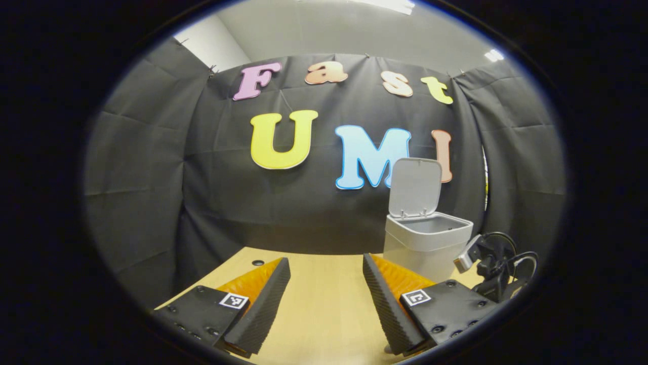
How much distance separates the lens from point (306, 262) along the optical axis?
682mm

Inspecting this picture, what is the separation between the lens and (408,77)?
2.377ft

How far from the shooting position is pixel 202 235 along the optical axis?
2.525 feet

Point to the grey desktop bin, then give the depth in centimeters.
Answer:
(428, 243), 28.8 centimeters

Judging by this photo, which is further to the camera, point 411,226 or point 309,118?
point 309,118

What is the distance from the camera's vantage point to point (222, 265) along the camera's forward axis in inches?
21.30

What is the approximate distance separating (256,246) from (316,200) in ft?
1.476

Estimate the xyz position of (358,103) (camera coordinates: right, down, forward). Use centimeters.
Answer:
(19.6, -51.1, 74.8)

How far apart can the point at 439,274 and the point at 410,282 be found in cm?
38.1

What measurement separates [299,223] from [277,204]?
15.2 centimetres

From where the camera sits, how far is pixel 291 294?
1.399 ft

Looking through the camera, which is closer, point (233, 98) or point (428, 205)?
point (428, 205)

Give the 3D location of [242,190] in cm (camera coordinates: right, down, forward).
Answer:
(-41.2, 2.3, 76.3)

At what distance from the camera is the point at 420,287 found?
0.236 ft

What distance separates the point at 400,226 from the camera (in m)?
0.381

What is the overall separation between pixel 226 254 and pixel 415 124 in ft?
4.585

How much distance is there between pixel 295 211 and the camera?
0.764 meters
